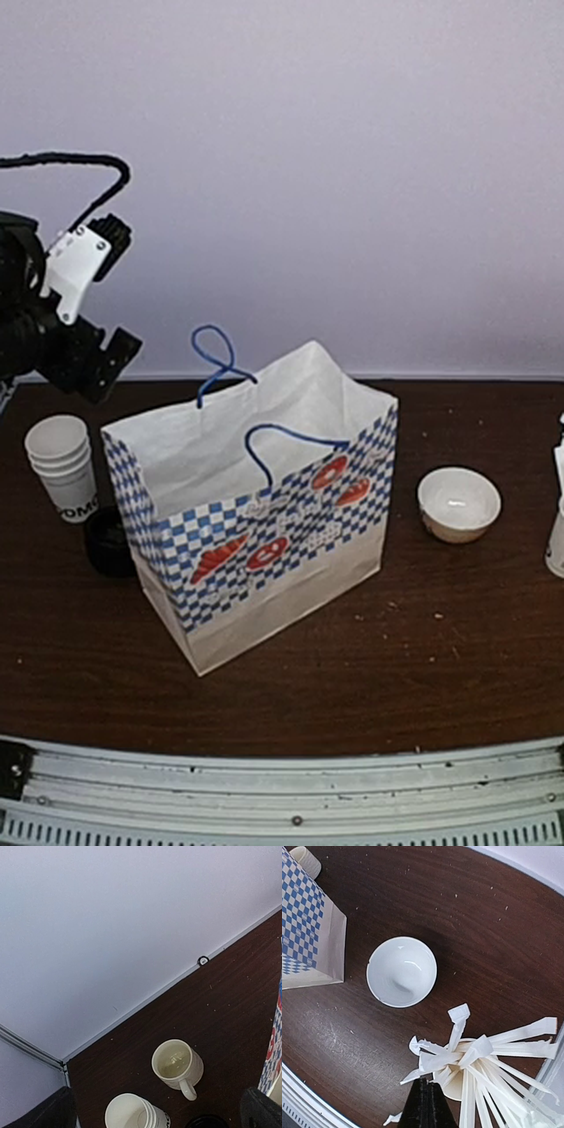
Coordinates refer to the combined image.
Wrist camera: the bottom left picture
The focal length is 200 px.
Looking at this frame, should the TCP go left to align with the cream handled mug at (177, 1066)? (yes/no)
no

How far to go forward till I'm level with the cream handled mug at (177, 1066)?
approximately 30 centimeters

